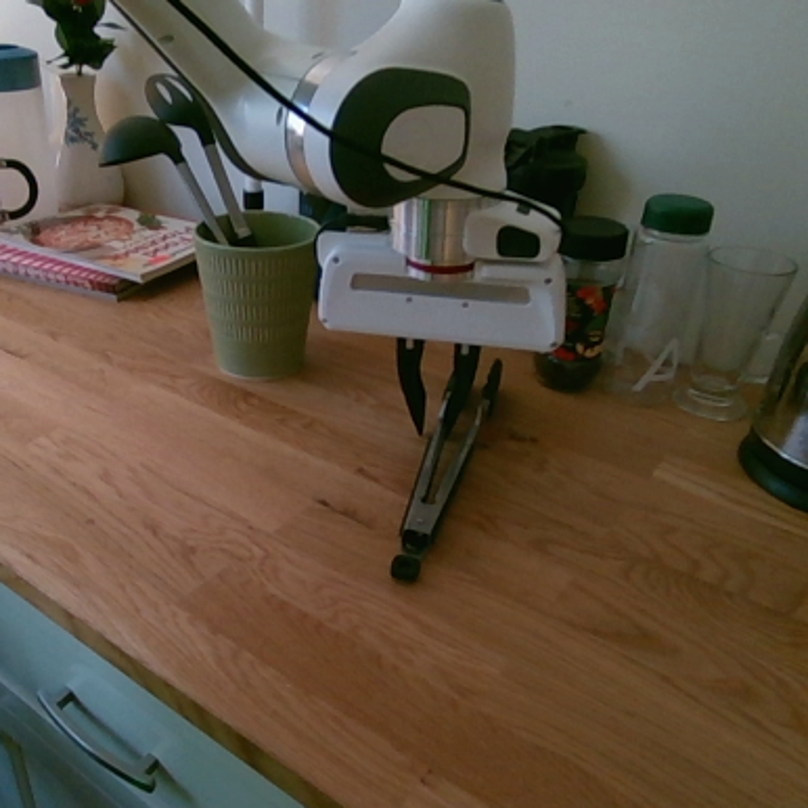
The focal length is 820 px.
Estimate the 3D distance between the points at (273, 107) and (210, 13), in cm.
7.0
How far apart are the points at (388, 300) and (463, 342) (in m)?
0.069
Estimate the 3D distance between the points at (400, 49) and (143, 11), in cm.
15.9
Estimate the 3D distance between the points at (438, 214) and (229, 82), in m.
0.171
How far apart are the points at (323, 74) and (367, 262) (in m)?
0.169
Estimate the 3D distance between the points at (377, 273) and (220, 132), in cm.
16.1
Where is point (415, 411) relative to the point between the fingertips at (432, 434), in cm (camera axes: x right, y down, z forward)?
-1.7, -2.0, -1.8
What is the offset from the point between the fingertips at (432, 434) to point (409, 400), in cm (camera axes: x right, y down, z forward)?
-2.3, -2.9, -2.1
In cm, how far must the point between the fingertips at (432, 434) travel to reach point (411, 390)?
5.2
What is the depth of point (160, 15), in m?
0.509
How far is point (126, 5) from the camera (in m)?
0.493
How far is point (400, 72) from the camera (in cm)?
50.2
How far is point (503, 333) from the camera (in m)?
0.644
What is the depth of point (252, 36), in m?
0.563
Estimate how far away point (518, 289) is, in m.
0.626
